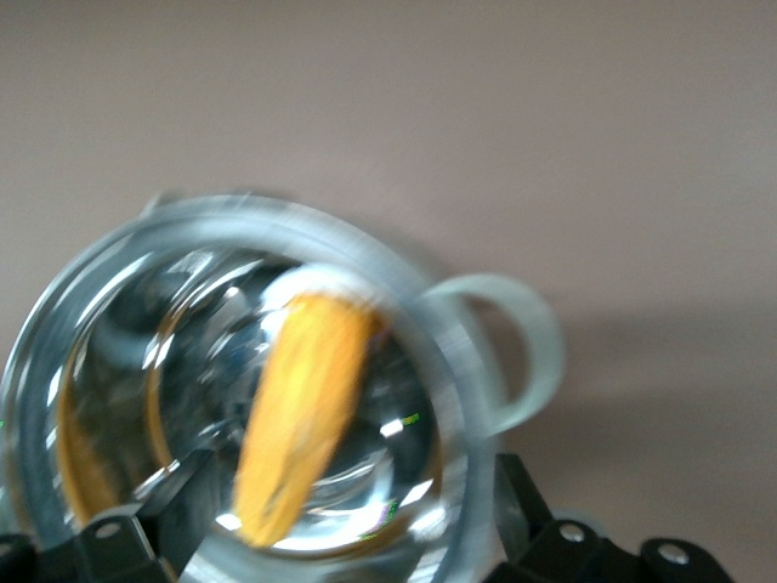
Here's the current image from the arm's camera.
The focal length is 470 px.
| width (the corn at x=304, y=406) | 0.047 meters |
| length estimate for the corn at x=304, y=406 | 0.127 meters |
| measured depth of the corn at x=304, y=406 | 0.226 meters |
